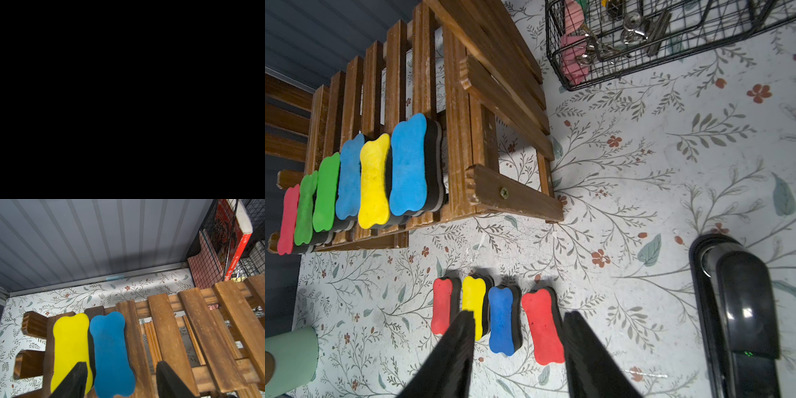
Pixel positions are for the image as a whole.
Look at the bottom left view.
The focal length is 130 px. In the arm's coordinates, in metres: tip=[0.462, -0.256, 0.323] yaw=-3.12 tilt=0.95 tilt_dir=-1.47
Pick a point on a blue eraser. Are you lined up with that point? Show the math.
Blue eraser: pixel (111, 355)
Where the gripper would land if it went straight down: (122, 367)
Gap right in the image ≈ -0.009 m
Gap up in the image ≈ 0.008 m
Image right, in the arm's axes = (cos(yaw), sin(yaw)) = (cos(-3.12), sin(-3.12)) = (-1.000, -0.022)
Image up, in the arm's axes = (-sin(yaw), cos(yaw)) = (0.022, -1.000)
Move = gap right × image right + gap up × image up = -0.009 × (-1.000, -0.022) + 0.008 × (0.022, -1.000) = (0.009, -0.008) m
New position = tip + move = (0.462, -0.256) + (0.009, -0.008) = (0.471, -0.264) m
Length of the move = √(0.009² + (-0.008)²) = 0.012 m
Lined up (within 0.02 m)? 0.012 < 0.02, so yes
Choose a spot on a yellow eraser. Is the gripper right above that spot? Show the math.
Yellow eraser: pixel (69, 349)
Where the gripper would land if it went straight down: (122, 367)
Gap right in the image ≈ -0.052 m
Gap up in the image ≈ 0.014 m
Image right, in the arm's axes = (cos(yaw), sin(yaw)) = (cos(-3.12), sin(-3.12)) = (-1.000, -0.022)
Image up, in the arm's axes = (-sin(yaw), cos(yaw)) = (0.022, -1.000)
Move = gap right × image right + gap up × image up = -0.052 × (-1.000, -0.022) + 0.014 × (0.022, -1.000) = (0.052, -0.013) m
New position = tip + move = (0.462, -0.256) + (0.052, -0.013) = (0.514, -0.269) m
Length of the move = √(0.052² + (-0.013)²) = 0.054 m
Lined up (within 0.02 m)? 0.054 ≥ 0.02, so no
